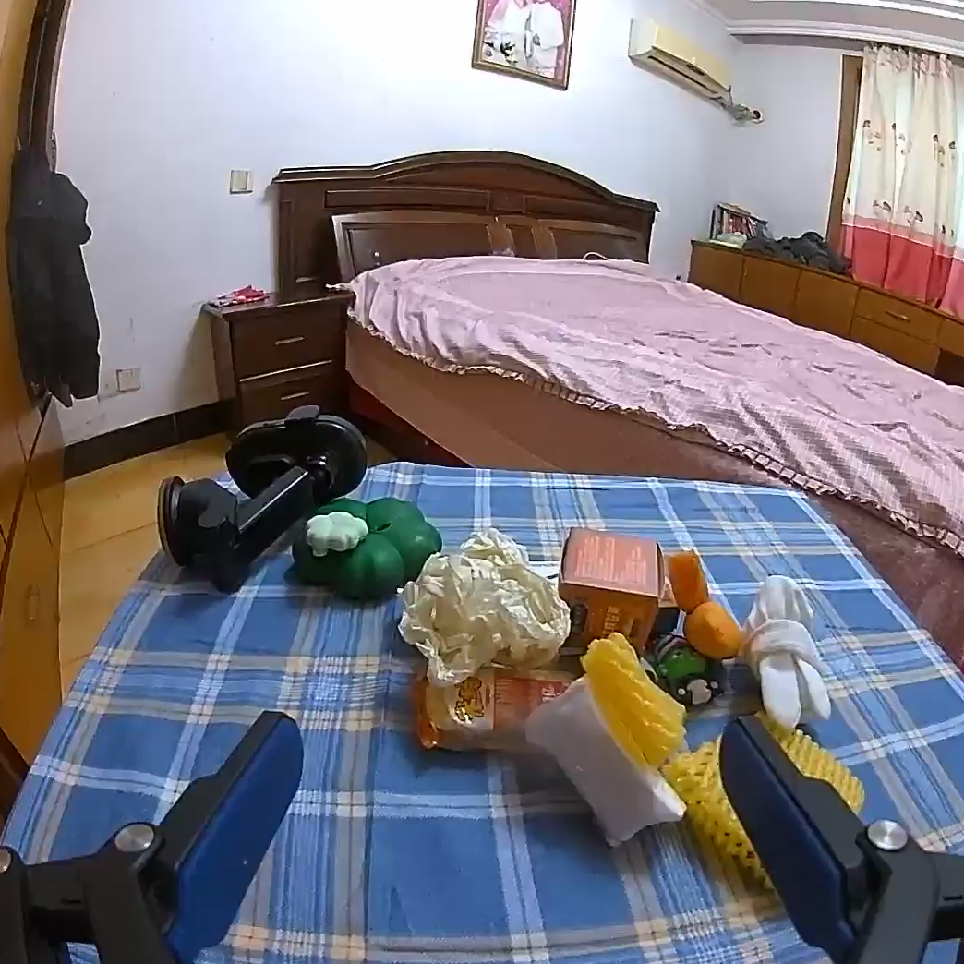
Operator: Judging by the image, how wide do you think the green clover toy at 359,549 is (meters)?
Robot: Around 0.095 meters.
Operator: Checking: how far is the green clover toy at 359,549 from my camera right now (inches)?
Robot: Around 13.1 inches.
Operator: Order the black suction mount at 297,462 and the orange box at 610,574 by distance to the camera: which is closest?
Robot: The orange box.
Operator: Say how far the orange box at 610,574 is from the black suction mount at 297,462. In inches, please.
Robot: Around 10.1 inches.
